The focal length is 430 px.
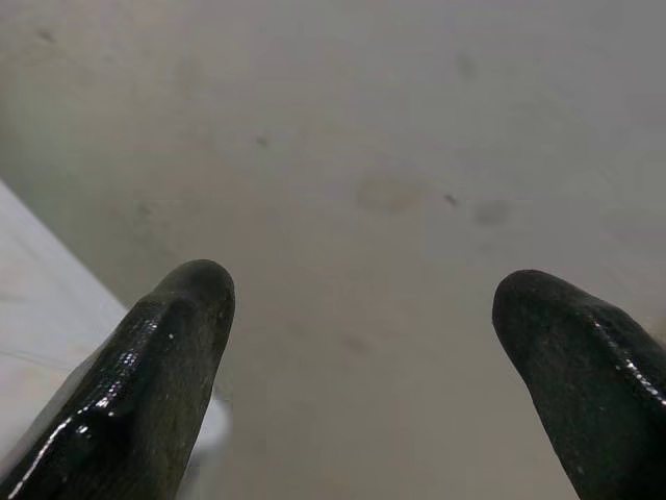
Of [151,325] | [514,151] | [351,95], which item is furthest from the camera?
[351,95]

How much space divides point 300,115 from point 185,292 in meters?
0.409

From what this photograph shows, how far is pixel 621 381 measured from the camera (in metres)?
0.063

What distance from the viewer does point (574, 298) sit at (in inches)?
3.14

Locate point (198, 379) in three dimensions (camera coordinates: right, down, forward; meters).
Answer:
(-0.026, 0.023, 0.078)

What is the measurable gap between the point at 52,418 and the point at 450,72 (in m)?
0.392

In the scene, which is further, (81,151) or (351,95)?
(81,151)

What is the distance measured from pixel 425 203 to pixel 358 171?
0.077 meters

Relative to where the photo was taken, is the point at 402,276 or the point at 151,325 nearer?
the point at 151,325

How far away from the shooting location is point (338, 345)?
45.7 cm

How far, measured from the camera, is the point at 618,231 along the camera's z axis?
1.052 feet

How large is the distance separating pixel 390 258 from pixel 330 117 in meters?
0.160

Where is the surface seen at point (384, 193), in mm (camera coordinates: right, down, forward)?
(46, -59, 414)

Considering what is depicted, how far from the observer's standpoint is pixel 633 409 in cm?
6.1

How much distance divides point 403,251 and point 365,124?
131mm

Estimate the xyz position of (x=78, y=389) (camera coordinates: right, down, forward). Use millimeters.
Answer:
(-36, 19, 58)

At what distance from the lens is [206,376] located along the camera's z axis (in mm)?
84

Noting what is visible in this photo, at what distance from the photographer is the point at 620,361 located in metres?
0.064

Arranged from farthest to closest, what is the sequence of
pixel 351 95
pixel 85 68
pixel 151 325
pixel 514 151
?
pixel 85 68 > pixel 351 95 > pixel 514 151 > pixel 151 325

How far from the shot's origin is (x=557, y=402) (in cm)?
7.8

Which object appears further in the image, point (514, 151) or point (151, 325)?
point (514, 151)

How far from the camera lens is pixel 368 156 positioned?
1.376ft

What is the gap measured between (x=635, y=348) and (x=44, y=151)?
1.095m
